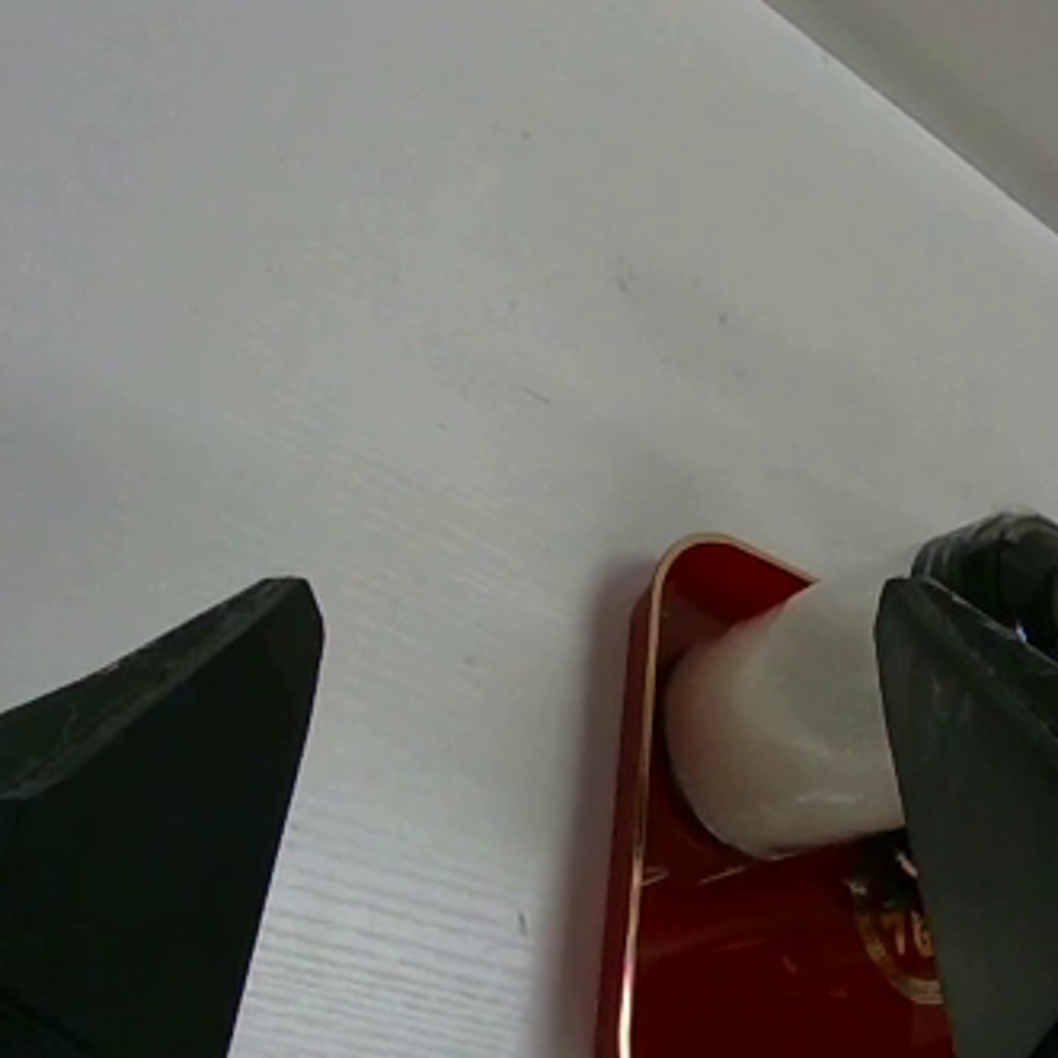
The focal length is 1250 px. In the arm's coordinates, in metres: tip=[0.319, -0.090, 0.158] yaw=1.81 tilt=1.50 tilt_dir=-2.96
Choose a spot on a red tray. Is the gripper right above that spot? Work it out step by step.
Red tray: at (771, 1024)
Where the gripper would land: (143, 882)
Error right in the picture: about 0.167 m
Error up in the picture: about -0.007 m
Picture right, in the arm's axes = (cos(yaw), sin(yaw)) = (cos(1.81), sin(1.81)) = (-0.237, 0.972)
Picture up, in the arm's axes = (-sin(yaw), cos(yaw)) = (-0.972, -0.237)
Move = error right * picture right + error up * picture up = 0.167 * (-0.237, 0.972) + (-0.007) * (-0.972, -0.237) = (-0.033, 0.164) m
Goal = tip + move = (0.319, -0.090) + (-0.033, 0.164) = (0.286, 0.074) m
Length of the move = sqrt((-0.033)^2 + 0.164^2) = 0.167 m
Lined up (within 0.02 m)? 0.167 >= 0.02, so no
